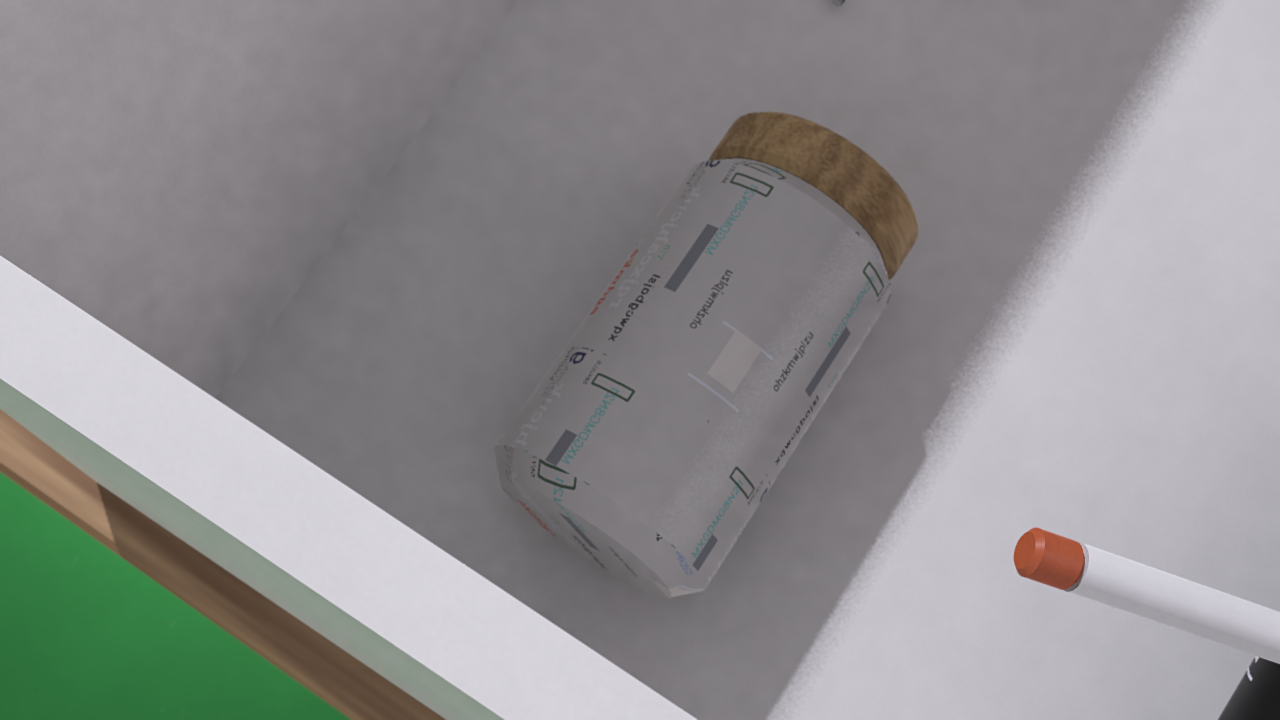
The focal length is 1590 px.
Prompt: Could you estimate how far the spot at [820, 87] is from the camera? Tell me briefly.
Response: Roughly 0.455 metres.

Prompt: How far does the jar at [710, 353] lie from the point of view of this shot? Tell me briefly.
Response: 0.367 metres, roughly.

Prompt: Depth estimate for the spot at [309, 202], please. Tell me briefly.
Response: Depth: 0.400 metres.

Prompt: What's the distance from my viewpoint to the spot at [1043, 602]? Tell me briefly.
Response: Maybe 0.417 metres.

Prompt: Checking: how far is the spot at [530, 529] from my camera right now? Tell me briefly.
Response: About 0.415 metres.

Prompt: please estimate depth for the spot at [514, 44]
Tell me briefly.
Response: Looks like 0.453 metres.

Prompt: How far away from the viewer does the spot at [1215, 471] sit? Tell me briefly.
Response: 0.429 metres, roughly.

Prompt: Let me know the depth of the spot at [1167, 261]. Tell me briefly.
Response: Its depth is about 0.446 metres.

